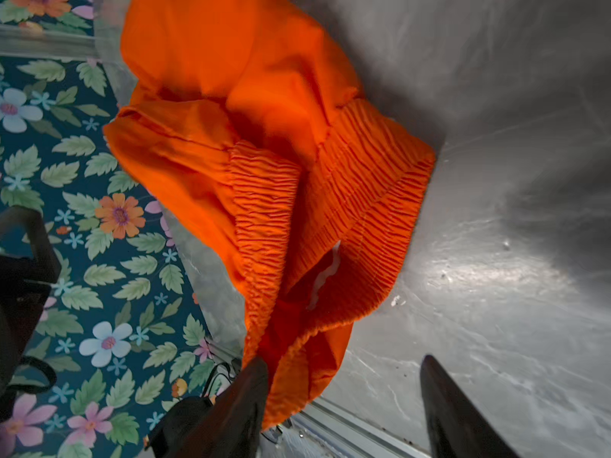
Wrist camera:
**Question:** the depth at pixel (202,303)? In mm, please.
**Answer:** I'd say 654 millimeters.

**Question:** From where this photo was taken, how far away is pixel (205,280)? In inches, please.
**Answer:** 22.1 inches or so.

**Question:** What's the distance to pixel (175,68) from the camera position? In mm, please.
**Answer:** Looks like 221 millimeters.

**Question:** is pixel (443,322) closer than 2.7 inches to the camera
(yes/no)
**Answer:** no

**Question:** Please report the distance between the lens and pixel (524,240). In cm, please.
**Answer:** I'd estimate 10.5 centimeters.

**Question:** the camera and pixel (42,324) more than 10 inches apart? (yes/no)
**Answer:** yes

